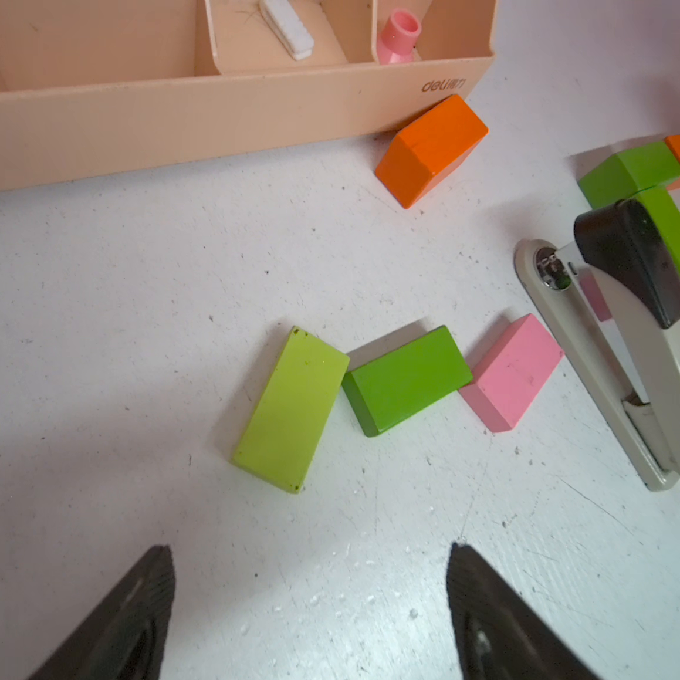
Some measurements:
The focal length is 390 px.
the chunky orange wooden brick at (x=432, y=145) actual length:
6.3 cm.
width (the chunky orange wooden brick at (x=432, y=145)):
3.2 cm.
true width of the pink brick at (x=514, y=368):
3.1 cm.
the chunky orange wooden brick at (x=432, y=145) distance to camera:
20.9 cm.
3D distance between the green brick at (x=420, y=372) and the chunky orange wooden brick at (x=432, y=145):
11.5 cm.
